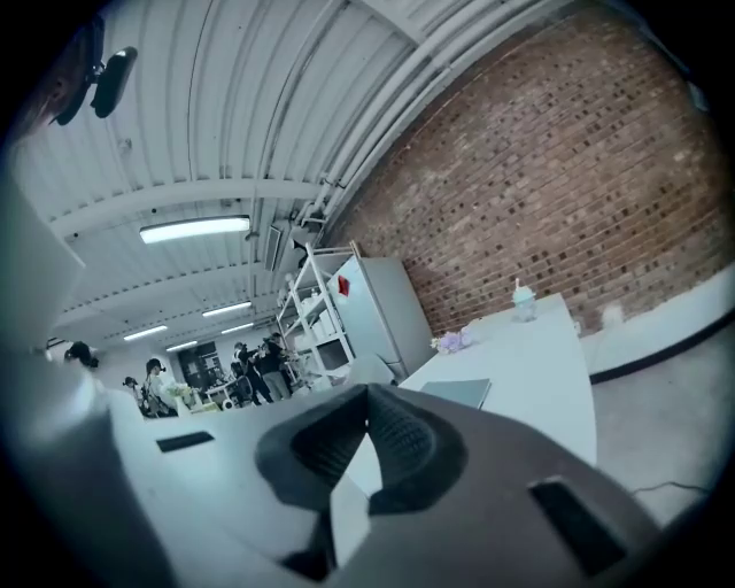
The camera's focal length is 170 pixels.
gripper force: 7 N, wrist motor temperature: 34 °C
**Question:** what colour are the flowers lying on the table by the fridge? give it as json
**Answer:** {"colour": "light purple"}

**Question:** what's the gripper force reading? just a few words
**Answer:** 7 N

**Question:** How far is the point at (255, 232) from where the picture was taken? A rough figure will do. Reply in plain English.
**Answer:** Close to 1.9 m.

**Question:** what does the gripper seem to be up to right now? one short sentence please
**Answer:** it seems to be held over a white table with a few items on it, maybe about to pick something up.

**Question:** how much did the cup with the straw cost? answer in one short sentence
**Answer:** i can't tell what the cup cost from a photo.

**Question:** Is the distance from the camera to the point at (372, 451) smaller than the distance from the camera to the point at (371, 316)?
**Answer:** Yes.

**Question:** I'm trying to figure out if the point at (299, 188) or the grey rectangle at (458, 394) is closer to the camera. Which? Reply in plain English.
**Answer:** The grey rectangle at (458, 394) is nearer.

